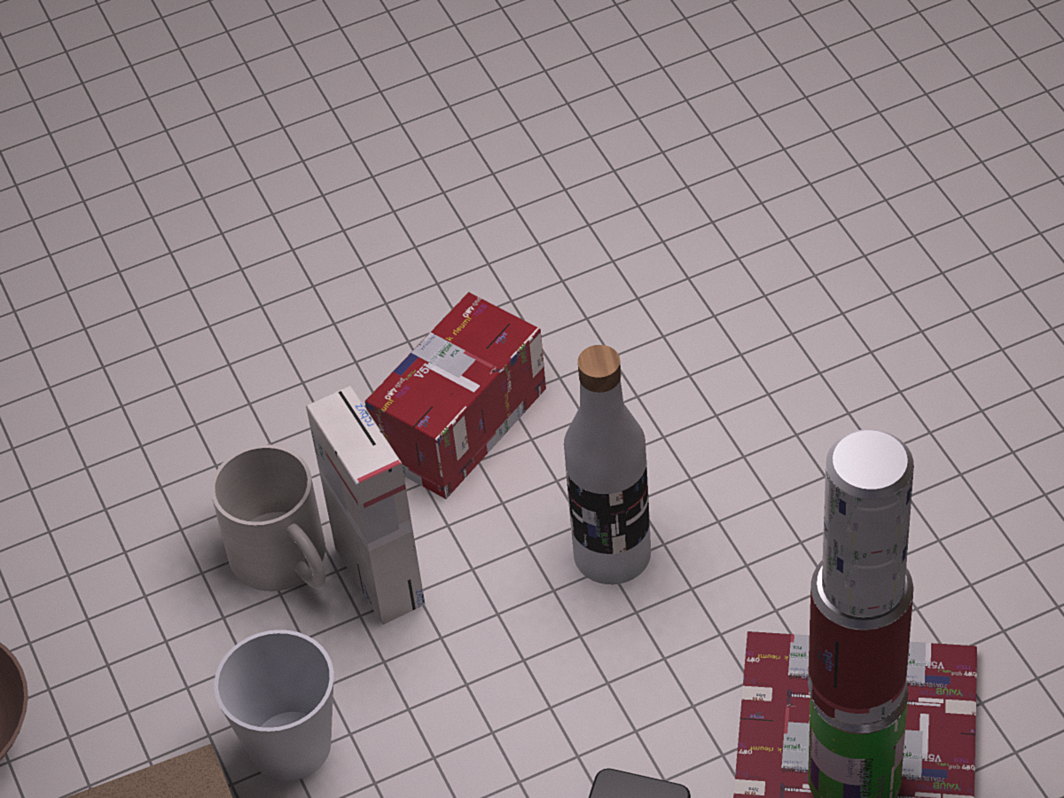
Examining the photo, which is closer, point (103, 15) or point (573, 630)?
point (573, 630)

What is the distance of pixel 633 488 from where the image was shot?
6.451 ft

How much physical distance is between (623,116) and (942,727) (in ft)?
2.238

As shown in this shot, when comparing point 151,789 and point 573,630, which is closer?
point 151,789

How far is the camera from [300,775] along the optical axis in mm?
1951

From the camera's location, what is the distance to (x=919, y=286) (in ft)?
7.275

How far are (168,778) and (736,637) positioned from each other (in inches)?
17.18

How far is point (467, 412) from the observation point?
2.073m

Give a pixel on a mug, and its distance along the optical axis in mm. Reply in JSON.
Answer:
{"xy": [265, 498], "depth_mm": 2093}

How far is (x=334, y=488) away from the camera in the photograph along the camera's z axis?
198.2 centimetres

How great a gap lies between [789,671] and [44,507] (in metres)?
0.609

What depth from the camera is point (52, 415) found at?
7.185ft

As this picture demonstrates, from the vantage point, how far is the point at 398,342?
2215 millimetres

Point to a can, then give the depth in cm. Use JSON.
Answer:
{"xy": [866, 522], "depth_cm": 162.7}

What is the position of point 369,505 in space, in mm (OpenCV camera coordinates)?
(-117, 77, 1925)

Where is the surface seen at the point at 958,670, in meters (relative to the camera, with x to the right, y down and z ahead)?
(0.313, 0.200, 1.968)

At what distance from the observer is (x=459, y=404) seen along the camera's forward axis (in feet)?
6.793

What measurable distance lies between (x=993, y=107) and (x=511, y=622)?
2.208 feet
